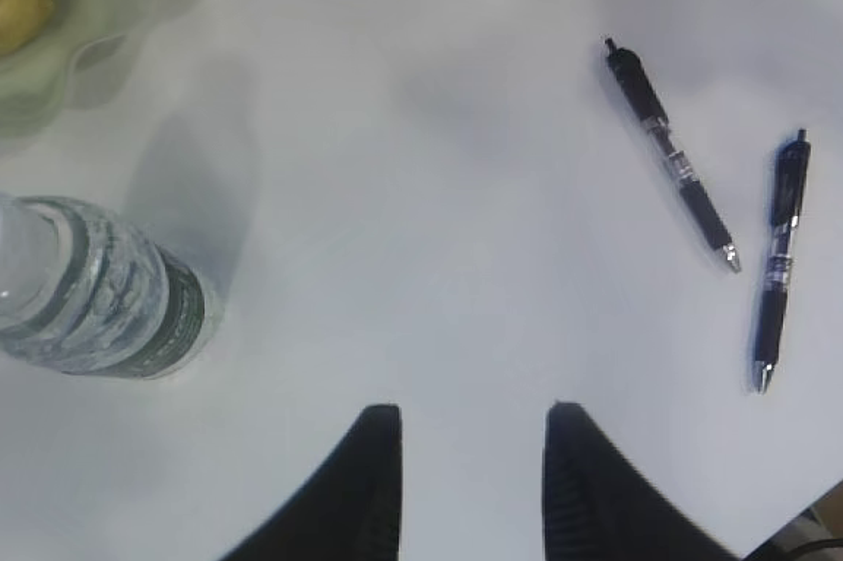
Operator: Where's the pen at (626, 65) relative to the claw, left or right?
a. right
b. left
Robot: a
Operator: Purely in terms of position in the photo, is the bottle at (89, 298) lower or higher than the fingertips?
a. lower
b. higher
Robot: b
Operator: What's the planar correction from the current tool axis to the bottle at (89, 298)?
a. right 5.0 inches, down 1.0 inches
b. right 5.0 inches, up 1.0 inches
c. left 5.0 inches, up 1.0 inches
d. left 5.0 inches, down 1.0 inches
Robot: d
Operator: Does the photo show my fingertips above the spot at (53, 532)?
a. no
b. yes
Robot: b
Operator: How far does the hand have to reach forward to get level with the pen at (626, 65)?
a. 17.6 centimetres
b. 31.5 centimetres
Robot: b
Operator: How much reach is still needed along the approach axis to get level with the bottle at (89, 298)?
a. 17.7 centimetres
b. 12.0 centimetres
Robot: b
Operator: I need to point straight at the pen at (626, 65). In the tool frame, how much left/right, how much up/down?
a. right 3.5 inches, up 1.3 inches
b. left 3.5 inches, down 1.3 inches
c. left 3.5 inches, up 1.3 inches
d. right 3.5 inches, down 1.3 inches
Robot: a
